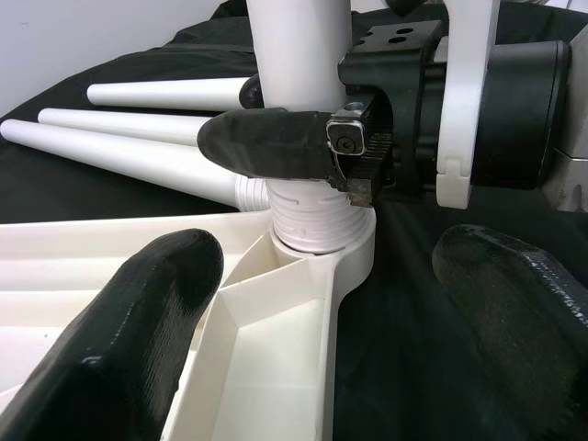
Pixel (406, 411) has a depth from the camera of 182 mm.
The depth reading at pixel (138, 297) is 64 mm.
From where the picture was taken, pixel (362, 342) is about 213 mm away.
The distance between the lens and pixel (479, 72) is 109 mm.
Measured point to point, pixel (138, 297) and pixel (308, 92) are 109 mm apart.
